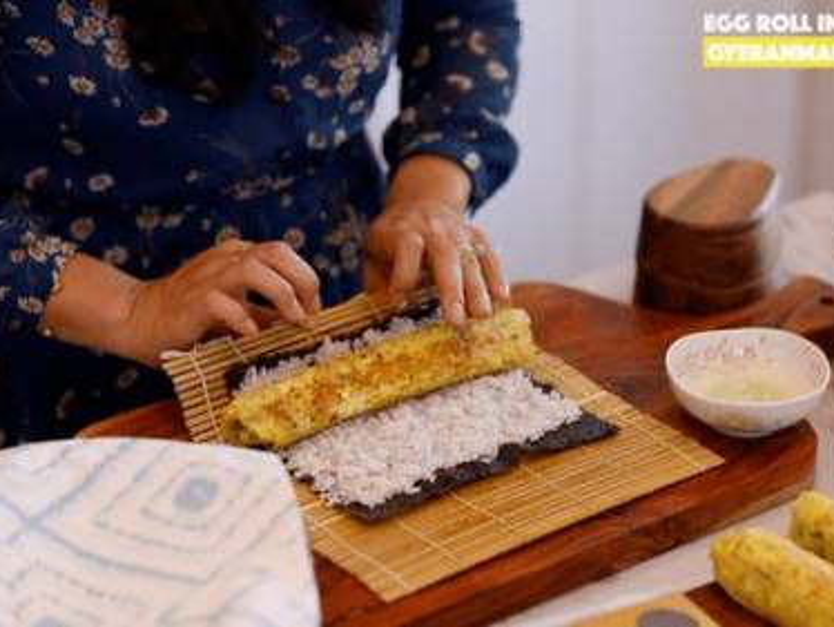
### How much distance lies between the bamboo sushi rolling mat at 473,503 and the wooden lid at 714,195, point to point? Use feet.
1.3

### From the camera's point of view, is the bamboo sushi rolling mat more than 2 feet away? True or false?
true

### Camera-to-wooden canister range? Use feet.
5.2

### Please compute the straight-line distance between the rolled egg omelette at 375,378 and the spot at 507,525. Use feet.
0.5

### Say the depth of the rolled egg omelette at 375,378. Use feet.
4.8

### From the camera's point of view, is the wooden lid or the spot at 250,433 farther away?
wooden lid

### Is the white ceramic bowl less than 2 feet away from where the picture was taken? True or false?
false

